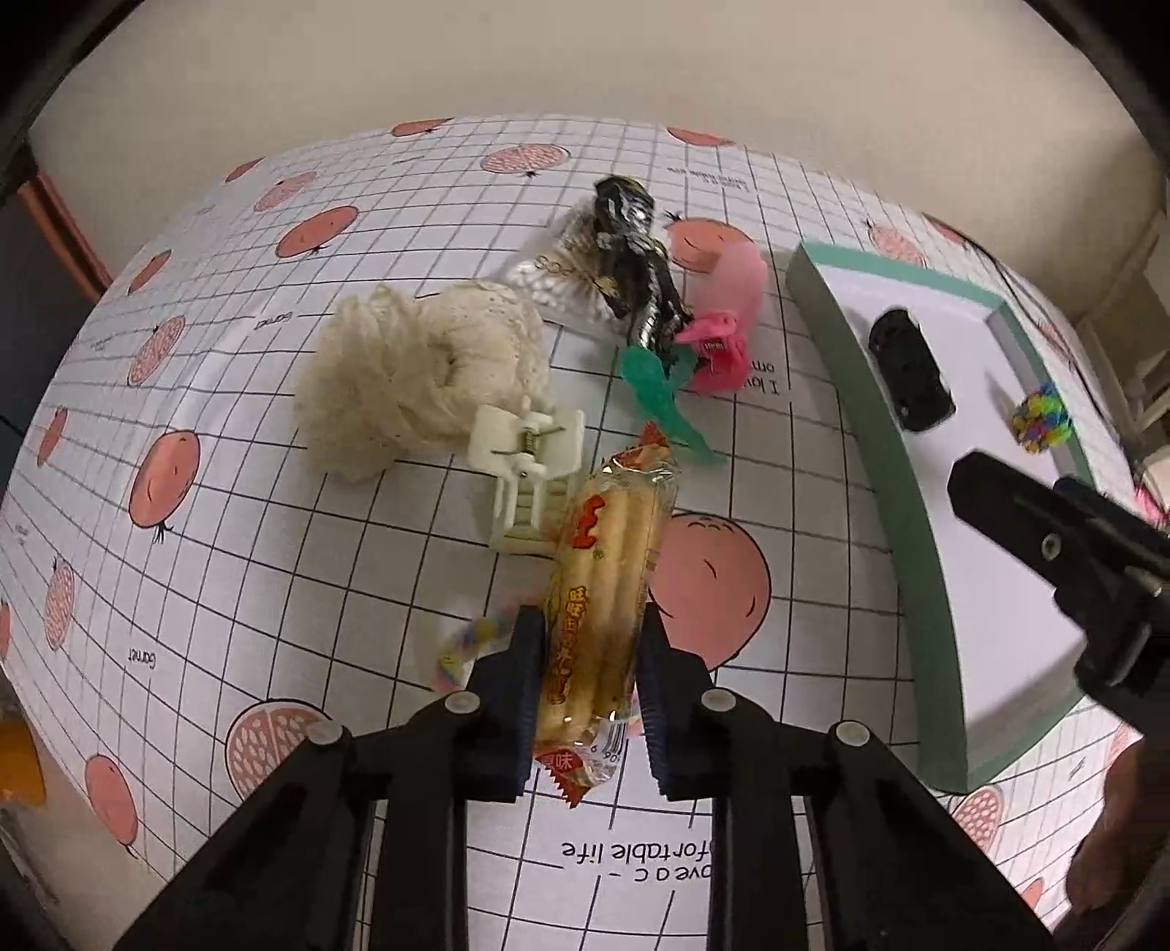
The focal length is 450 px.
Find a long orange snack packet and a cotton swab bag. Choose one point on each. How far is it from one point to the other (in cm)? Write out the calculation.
Long orange snack packet: pixel (609, 565), depth ≈ 11.0 cm
Cotton swab bag: pixel (545, 282), depth ≈ 19.1 cm
Offset in the image plane ≈ 12.0 cm
Depth offset = 19.1 - 11.0 = 8.1 cm
Straight-line distance = sqrt(offset in the image plane^2 + depth offset^2) = sqrt(12.0^2 + 8.1^2) = 14.5 cm
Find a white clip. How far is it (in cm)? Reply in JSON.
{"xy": [526, 468], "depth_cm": 13.8}
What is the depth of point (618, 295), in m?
0.163
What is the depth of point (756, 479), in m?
0.182
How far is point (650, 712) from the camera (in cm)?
8.4
